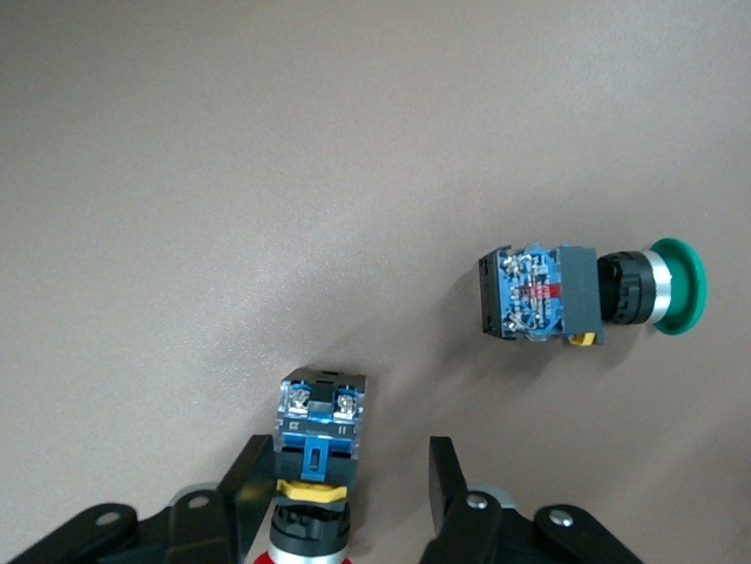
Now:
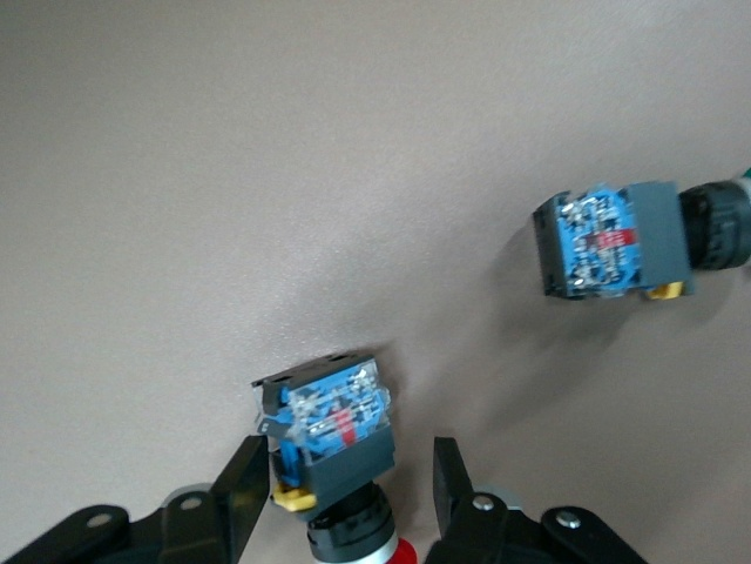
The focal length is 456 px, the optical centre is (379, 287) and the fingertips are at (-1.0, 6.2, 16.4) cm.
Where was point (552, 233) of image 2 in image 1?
[493, 280]
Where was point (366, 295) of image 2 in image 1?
[325, 318]
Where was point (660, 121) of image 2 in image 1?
[590, 193]
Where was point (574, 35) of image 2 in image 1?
[526, 111]
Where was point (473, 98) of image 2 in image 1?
[437, 152]
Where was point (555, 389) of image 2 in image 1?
[487, 416]
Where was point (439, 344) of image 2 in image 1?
[388, 368]
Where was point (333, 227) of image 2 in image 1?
[300, 253]
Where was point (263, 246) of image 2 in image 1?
[232, 263]
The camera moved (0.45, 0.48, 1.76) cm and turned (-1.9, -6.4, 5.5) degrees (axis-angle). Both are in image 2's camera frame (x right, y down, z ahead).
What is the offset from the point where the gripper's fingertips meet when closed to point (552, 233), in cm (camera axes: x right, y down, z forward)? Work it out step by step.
In image 1: (493, 280)
Lens distortion: small
With the camera's turn undone = (493, 280) rotated by (1.9, 6.4, -5.5) degrees = (547, 251)
Disparity in y = 251 − 233 = 18 px
Pixels from centre = 251 − 287 = -36 px
Depth = (focal length × move down − pixels from centre × move ahead) / disparity = (456 × 0.48 − (-36) × 1.76) / 18 = (218.88 − (-63.36)) / 18 = 282.24 / 18 = 15.7 cm
Right of the camera = (x − centre x) × depth / focal length = (552 − 379) × 15.7 / 456 = 6.0 cm
Down from the camera = (y − centre y) × depth / focal length = (233 − 287) × 15.7 / 456 = -1.9 cm
From the fingertips = (right, down, depth) − fingertips = (6.0, -1.9, 15.7) − (-1.0, 6.2, 16.4) = (7.0, -8.1, -0.7) cm
Between the fingers? no
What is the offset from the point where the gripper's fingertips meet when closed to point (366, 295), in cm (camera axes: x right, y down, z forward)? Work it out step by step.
In image 1: (325, 318)
Lens distortion: small, but there's too little parallax to triangulate reliably
Depth ≈ 17.4 cm
Right of the camera = (x − centre x) × depth / focal length = (366 − 379) × 17.4 / 456 = -0.5 cm
Down from the camera = (y − centre y) × depth / focal length = (295 − 287) × 17.4 / 456 = 0.3 cm
From the fingertips = (right, down, depth) − fingertips = (-0.5, 0.3, 17.4) − (-1.0, 6.2, 16.4) = (0.5, -5.9, 1.0) cm
Between the fingers? no
